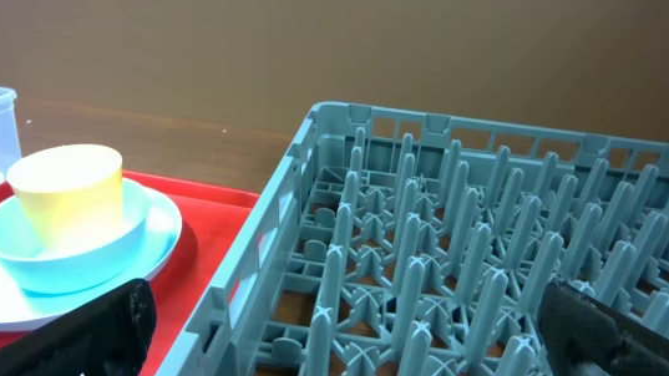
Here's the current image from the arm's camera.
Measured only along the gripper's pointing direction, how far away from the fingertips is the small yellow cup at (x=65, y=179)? About 196 millimetres, forward only.
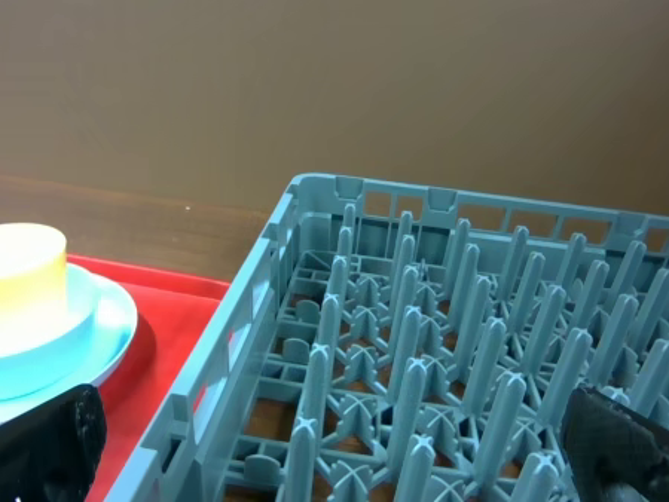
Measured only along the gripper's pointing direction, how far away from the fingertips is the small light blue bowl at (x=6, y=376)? About 159 millimetres, forward only.
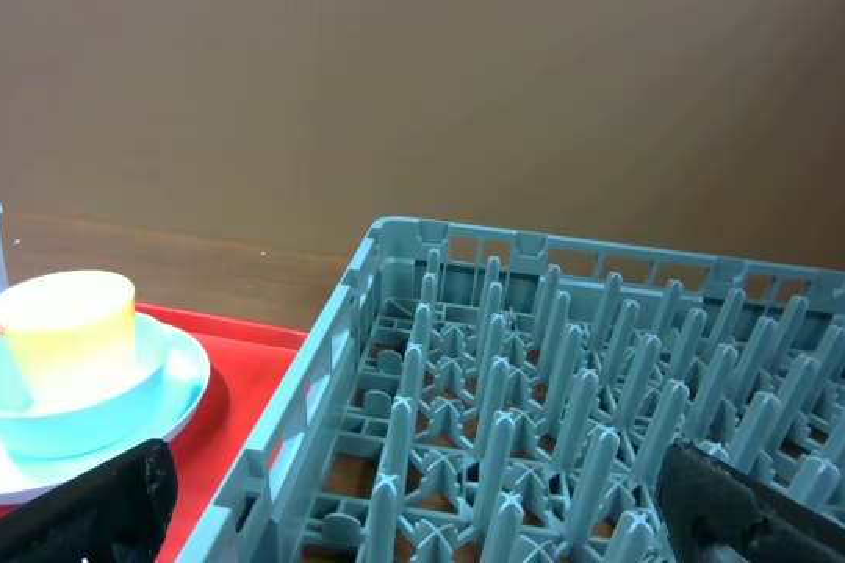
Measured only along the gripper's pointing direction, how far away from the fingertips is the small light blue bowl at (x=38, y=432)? About 152 millimetres, forward only.
